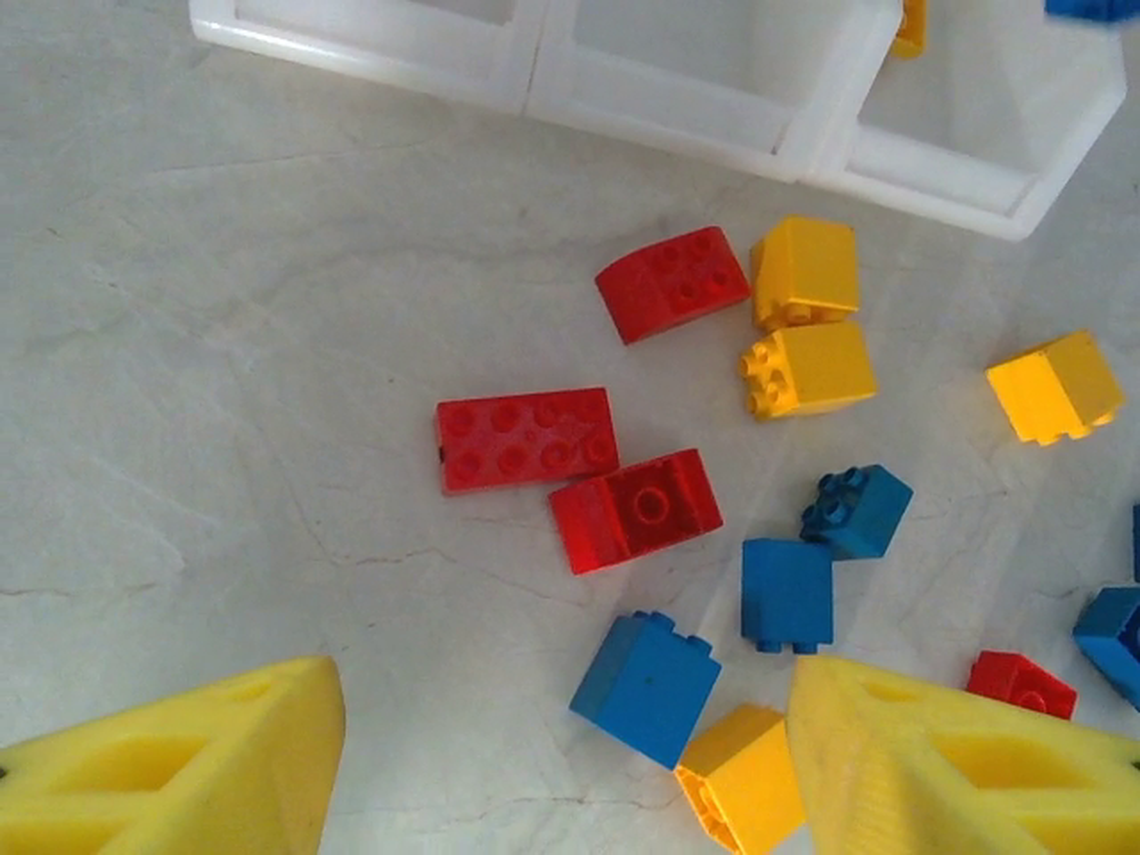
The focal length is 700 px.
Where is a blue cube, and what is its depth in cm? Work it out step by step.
Pixel: (645, 684)
Edge pixels: (595, 654), (702, 711)
Size in the image = √((702 - 595)² + (711 - 654)²) = 121 px
Actual size ≈ 4.1 cm
Depth = focal length × actual size / size in the image = 700 × 4.1 / 121 = 23.7 cm
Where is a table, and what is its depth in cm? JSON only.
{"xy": [216, 357], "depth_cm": 24.9}
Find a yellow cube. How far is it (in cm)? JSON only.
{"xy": [749, 784], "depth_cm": 23.2}
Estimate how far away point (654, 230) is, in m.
0.307
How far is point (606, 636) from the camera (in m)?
0.262
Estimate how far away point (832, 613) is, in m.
0.288
